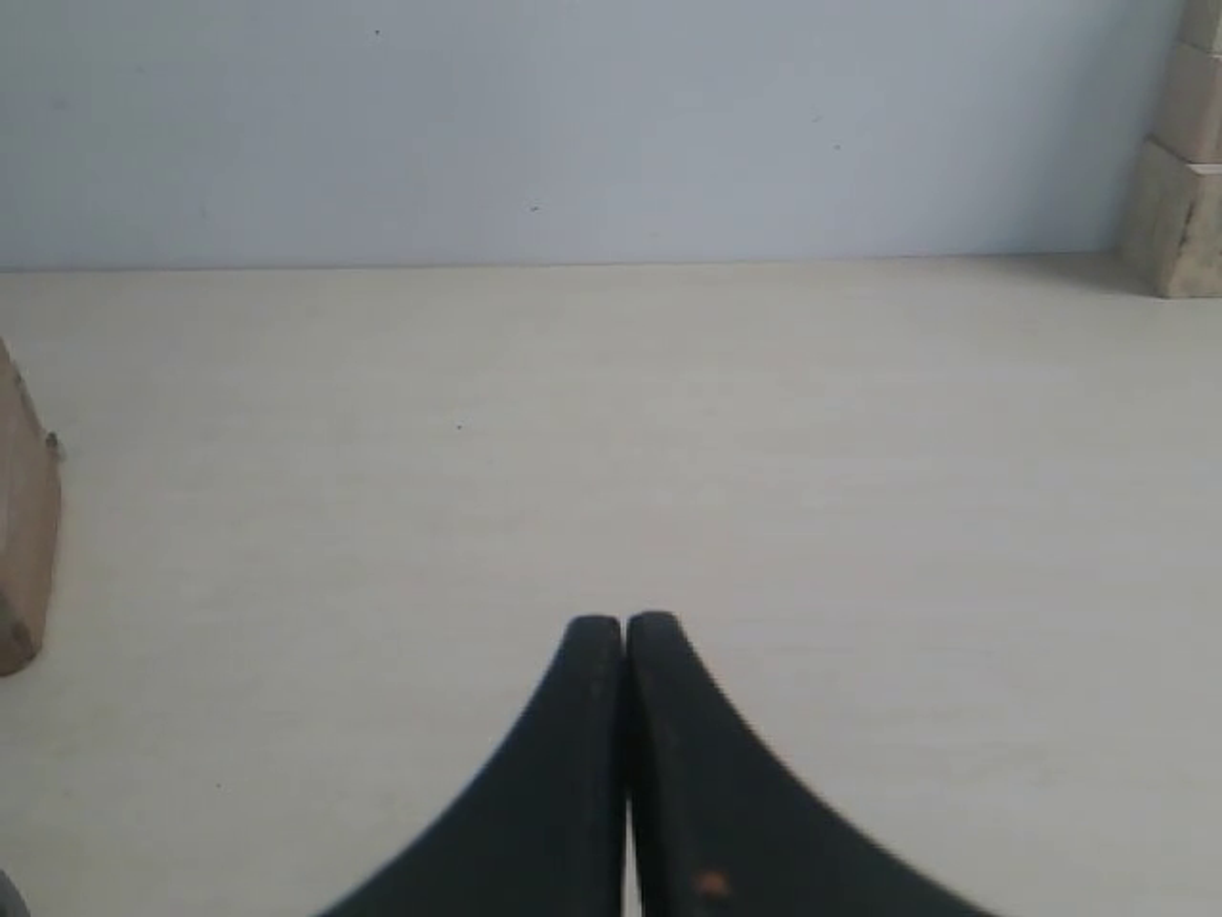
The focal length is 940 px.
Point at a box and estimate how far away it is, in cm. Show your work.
Location: (1173, 224)
Edges: (1171, 151), (1171, 297)
Size in pixels = 297 - 151 = 146 px
Physical size ≈ 8.7 cm
Depth = focal length · physical size / size in pixels = 940 · 8.7 / 146 = 56.0 cm
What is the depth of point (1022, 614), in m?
0.374
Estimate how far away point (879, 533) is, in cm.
41.9
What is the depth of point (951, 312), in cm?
59.6
